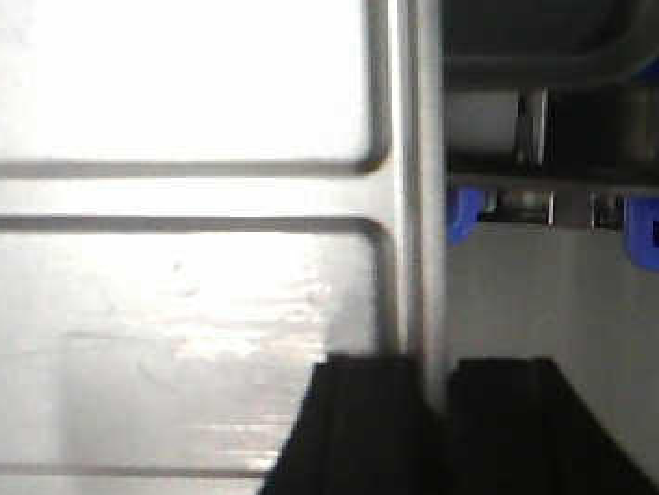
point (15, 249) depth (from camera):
13.5 centimeters
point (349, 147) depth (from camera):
12.3 centimeters
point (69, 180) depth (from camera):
13.0 centimeters
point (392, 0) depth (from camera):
12.0 centimeters
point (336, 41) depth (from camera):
12.2 centimeters
